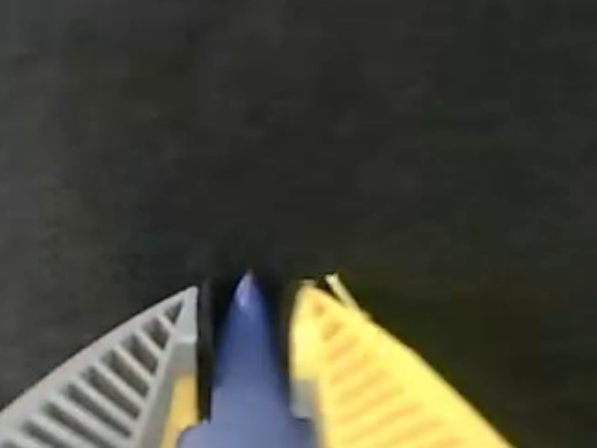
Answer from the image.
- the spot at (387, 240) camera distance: 10.8 cm
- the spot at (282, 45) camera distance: 10.0 cm
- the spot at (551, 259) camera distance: 11.0 cm
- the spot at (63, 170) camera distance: 10.3 cm
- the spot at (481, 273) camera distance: 11.0 cm
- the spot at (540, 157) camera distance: 10.6 cm
